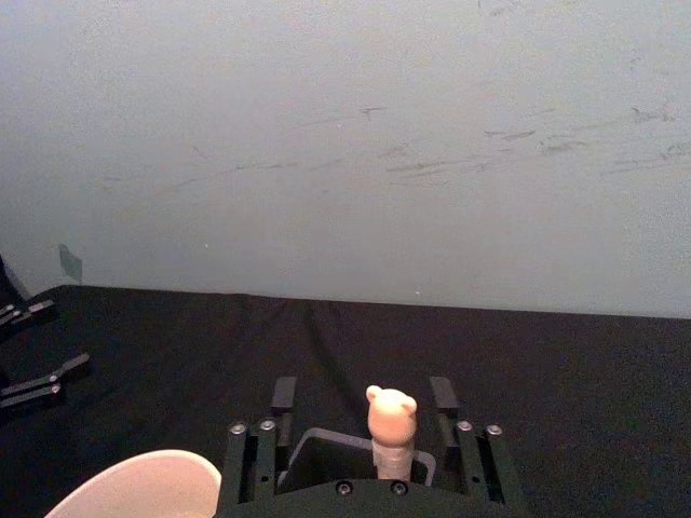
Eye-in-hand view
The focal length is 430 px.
<question>Give me the difference in range between the point at (428,289) and the point at (455,343), the first being farther. Use m. Number only.</question>
<answer>0.063</answer>
<question>Is the distance from the camera to the point at (566,479) smaller than the distance from the camera to the point at (573,307)? Answer yes or no.</question>
<answer>Yes</answer>
<question>How far is the point at (19,81) from where the picture was taken, in m? Number only.</question>
<answer>0.562</answer>
